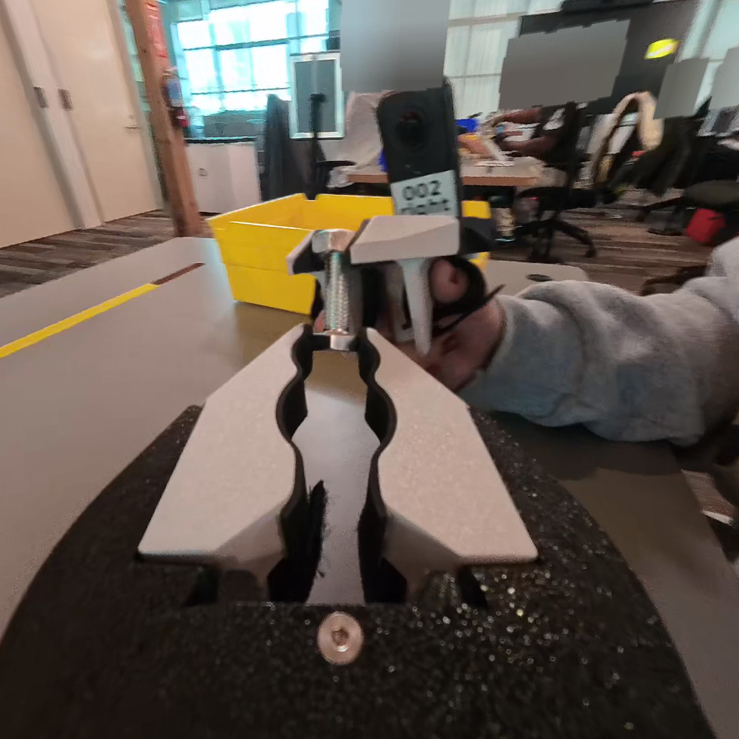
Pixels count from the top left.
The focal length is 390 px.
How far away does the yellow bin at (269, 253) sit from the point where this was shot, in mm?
The yellow bin at (269, 253) sits about 426 millimeters away.

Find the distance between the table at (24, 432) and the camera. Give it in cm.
That's 26.9 centimeters.

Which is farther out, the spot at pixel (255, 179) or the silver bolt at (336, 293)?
The spot at pixel (255, 179) is more distant.

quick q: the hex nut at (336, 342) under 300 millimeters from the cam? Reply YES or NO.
YES

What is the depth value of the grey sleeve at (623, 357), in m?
Close to 0.273 meters.

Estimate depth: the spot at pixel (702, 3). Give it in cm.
Estimated at 450.8 centimeters.

